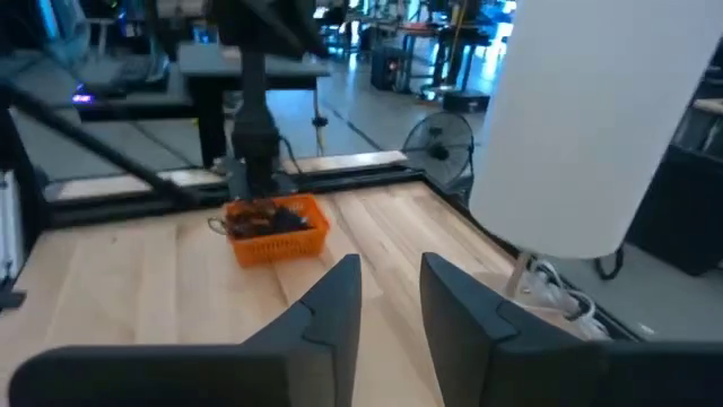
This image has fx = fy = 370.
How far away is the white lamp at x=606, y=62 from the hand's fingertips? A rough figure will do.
Approx. 27 cm
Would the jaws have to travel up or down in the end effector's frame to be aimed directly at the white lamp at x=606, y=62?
Up
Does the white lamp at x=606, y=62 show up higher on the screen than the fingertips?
Yes
